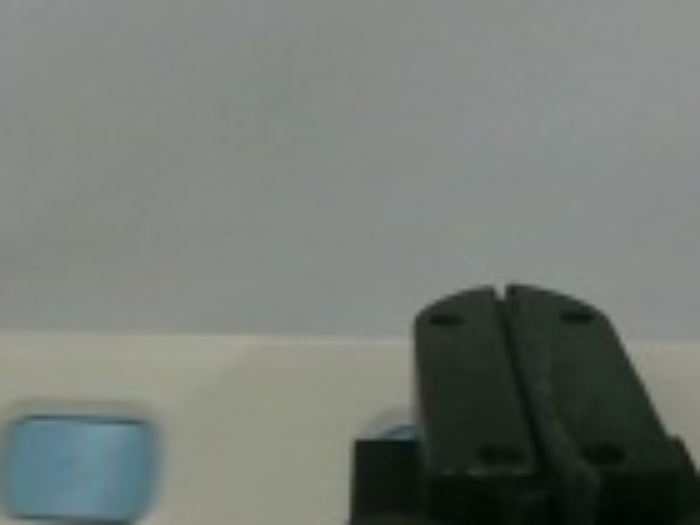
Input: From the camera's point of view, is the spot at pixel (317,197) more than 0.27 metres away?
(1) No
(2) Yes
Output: (1)
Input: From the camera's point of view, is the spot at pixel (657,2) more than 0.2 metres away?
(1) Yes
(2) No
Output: (2)
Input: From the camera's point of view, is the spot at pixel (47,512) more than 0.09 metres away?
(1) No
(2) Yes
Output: (2)
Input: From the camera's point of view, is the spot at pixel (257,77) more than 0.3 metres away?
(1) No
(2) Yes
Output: (1)
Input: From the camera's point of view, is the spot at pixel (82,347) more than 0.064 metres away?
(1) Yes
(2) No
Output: (1)
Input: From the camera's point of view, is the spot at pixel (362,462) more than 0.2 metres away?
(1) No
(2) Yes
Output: (1)
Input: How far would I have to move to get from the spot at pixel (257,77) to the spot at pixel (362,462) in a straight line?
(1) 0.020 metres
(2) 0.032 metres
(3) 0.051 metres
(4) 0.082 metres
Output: (4)
